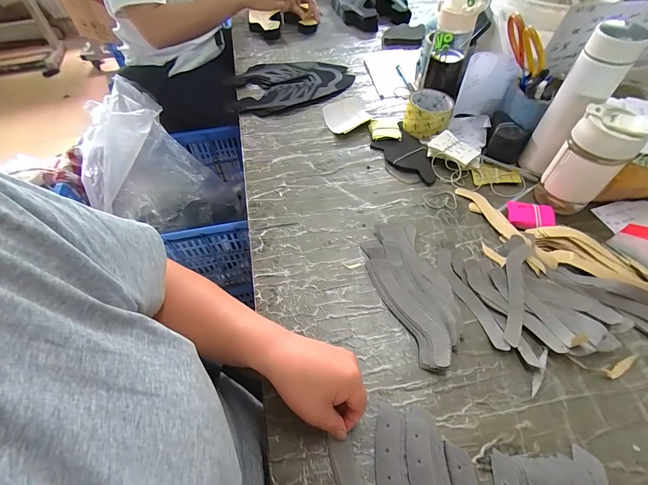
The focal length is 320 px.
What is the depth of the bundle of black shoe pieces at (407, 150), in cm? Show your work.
Opposite edges: (385, 139), (430, 185)
True span ≈ 12.6 cm
Span in the image = √((430 - 385)² + (185 - 139)²) = 64 px
Depth = focal length · true span / span in the image = 320 · 12.6 / 64 = 63.0 cm
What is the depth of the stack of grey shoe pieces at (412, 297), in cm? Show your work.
Opposite edges: (375, 225), (451, 358)
True span ≈ 21.4 cm
Span in the image = √((451 - 375)² + (358 - 225)²) = 153 px
Depth = focal length · true span / span in the image = 320 · 21.4 / 153 = 44.8 cm
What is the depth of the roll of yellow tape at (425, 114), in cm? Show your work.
Opposite edges: (434, 89), (420, 140)
True span ≈ 10.7 cm
Span in the image = √((434 - 420)² + (140 - 89)²) = 53 px
Depth = focal length · true span / span in the image = 320 · 10.7 / 53 = 64.6 cm
